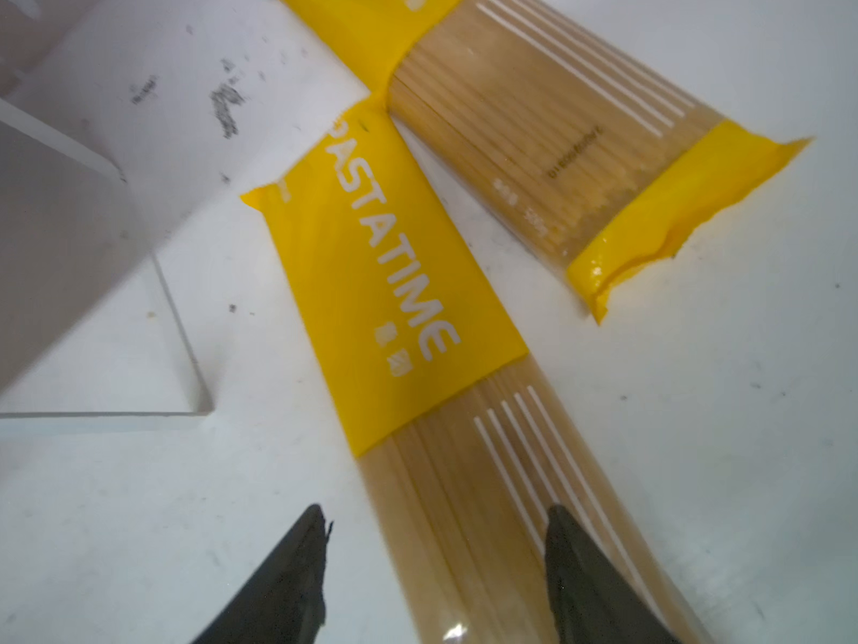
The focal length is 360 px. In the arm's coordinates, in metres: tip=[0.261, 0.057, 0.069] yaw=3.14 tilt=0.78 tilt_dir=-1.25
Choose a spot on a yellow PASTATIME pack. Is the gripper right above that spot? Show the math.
Yellow PASTATIME pack: at (407, 322)
Where the gripper would land: (463, 496)
Offset right in the picture ≈ -0.020 m
Offset up in the picture ≈ 0.060 m
Picture right, in the arm's axes = (cos(yaw), sin(yaw)) = (cos(3.14), sin(3.14)) = (-1.000, 0.002)
Picture up, in the arm's axes = (-sin(yaw), cos(yaw)) = (-0.002, -1.000)
Move = offset right × picture right + offset up × picture up = -0.020 × (-1.000, 0.002) + 0.060 × (-0.002, -1.000) = (0.020, -0.060) m
New position = tip + move = (0.261, 0.057) + (0.020, -0.060) = (0.281, -0.003) m
Distance to move = √(0.020² + (-0.060)²) = 0.063 m
Lined up (within 0.02 m)? 0.063 ≥ 0.02, so no
